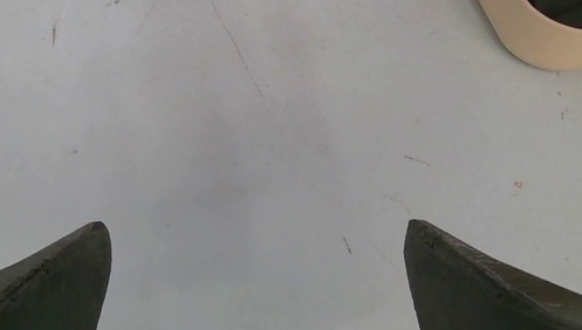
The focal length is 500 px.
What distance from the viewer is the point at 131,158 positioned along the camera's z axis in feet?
0.992

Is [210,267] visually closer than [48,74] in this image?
Yes

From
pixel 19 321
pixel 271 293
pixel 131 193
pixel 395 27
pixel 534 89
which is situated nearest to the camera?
pixel 19 321

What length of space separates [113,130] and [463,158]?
0.702 feet

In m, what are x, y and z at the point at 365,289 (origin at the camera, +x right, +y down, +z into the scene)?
(0.039, 0.066, 0.267)

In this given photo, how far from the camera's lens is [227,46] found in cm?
34.0

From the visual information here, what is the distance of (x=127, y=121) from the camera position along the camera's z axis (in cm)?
31.4

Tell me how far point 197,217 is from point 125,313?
64 millimetres

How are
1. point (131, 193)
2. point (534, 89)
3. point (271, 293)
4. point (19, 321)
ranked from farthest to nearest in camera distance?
point (534, 89) → point (131, 193) → point (271, 293) → point (19, 321)

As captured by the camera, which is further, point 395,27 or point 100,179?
point 395,27

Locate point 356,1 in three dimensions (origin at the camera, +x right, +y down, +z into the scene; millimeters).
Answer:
(45, -114, 357)

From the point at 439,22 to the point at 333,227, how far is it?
16.5cm

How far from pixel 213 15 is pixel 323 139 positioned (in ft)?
0.411

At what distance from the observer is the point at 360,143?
306 mm

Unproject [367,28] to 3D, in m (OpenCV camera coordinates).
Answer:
(0.051, -0.092, 0.346)

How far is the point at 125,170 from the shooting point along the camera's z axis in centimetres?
29.9

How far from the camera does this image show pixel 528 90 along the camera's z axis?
1.055 feet

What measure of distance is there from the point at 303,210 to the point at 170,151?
89mm

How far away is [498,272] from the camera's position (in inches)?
4.09

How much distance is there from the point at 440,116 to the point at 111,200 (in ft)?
0.672

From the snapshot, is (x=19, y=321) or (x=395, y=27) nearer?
(x=19, y=321)

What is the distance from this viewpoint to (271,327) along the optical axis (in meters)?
0.258

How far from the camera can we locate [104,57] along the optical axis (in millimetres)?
337
